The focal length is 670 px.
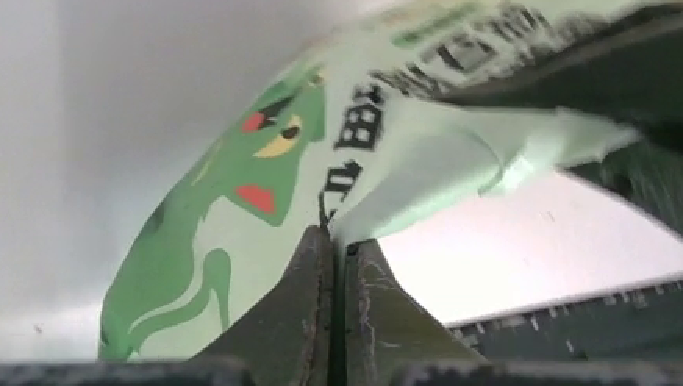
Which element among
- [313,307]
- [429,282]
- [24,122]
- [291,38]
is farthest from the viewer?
[429,282]

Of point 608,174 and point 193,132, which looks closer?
point 608,174

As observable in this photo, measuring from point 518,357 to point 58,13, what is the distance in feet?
1.304

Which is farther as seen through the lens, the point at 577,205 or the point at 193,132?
the point at 577,205

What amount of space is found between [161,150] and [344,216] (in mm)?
300

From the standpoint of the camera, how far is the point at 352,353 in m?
0.082

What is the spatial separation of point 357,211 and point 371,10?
1.078 feet

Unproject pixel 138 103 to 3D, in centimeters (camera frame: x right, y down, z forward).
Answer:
(-12.4, -5.5, 40.9)

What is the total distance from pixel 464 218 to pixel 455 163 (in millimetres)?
343

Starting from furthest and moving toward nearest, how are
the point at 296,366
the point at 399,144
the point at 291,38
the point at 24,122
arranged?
the point at 291,38, the point at 24,122, the point at 399,144, the point at 296,366

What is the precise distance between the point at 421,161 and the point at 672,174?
5.7cm

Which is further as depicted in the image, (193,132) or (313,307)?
(193,132)

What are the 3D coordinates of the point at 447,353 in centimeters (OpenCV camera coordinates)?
(1.3, 1.9, 8.1)

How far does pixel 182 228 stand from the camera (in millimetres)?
186

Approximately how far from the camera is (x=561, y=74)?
16.3 centimetres

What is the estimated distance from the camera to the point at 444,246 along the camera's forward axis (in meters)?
0.484

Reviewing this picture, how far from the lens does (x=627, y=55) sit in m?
0.149

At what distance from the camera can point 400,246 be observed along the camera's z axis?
0.475 metres

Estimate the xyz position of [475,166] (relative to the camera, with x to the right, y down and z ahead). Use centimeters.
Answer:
(3.0, -0.6, 15.1)

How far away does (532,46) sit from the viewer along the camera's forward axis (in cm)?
18.6

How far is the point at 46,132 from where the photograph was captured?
0.397 metres

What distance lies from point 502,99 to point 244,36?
0.925 feet

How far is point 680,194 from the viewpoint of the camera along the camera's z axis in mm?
148
